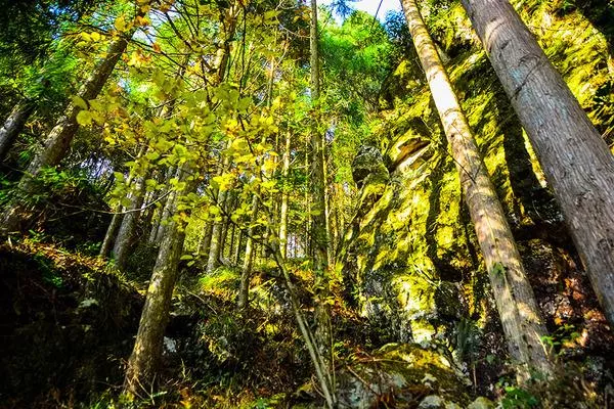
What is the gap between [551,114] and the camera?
10.5ft

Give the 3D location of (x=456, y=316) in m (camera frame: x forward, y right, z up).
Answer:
(4.95, 2.19, -1.64)

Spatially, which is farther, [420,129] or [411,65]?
[411,65]

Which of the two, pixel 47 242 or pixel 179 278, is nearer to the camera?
pixel 47 242

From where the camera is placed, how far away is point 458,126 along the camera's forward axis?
15.7 feet

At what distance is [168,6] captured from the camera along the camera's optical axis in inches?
74.9

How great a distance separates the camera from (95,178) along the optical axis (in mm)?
10023

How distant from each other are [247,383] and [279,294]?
2508 millimetres

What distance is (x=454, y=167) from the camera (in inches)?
247

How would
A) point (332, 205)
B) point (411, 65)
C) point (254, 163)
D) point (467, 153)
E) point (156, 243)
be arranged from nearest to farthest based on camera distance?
point (254, 163), point (467, 153), point (411, 65), point (156, 243), point (332, 205)

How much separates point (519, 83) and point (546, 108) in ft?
1.51

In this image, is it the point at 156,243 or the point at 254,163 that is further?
the point at 156,243

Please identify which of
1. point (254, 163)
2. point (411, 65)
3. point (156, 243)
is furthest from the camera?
point (156, 243)

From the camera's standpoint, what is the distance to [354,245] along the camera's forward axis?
748cm

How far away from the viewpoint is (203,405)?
470 centimetres

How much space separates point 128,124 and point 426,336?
4.61 meters

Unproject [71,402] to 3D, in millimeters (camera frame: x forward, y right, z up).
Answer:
(4055, -2823, -2370)

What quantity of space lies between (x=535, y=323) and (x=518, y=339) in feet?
0.78

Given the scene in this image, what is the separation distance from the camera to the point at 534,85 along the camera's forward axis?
339 centimetres

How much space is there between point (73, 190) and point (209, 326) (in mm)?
3276

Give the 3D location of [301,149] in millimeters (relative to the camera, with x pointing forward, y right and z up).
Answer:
(13891, -231, 2245)

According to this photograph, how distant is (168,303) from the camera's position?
15.1ft

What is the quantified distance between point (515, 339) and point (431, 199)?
3.41 metres
